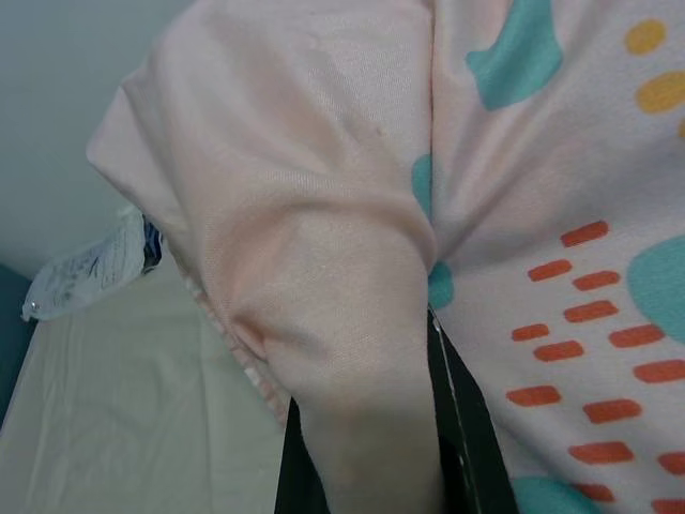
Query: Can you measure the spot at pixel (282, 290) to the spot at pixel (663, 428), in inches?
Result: 2.7 inches
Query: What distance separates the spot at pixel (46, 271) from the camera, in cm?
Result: 84.3 centimetres
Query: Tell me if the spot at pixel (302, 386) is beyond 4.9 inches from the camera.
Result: no
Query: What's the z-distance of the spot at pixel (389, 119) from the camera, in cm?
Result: 9.6 centimetres
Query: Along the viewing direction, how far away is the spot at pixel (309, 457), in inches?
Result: 2.4 inches
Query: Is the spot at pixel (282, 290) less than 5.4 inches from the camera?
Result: yes
